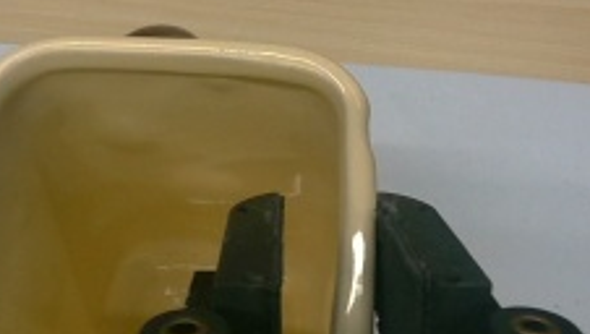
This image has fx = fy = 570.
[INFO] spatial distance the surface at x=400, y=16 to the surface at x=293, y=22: 0.058 m.
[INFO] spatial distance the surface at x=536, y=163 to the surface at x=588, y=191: 0.023 m.
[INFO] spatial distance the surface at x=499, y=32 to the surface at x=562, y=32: 0.033 m.
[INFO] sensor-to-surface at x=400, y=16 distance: 0.314 m.
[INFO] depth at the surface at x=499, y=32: 0.308 m.
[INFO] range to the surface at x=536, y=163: 0.239 m.
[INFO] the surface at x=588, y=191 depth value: 0.232 m.
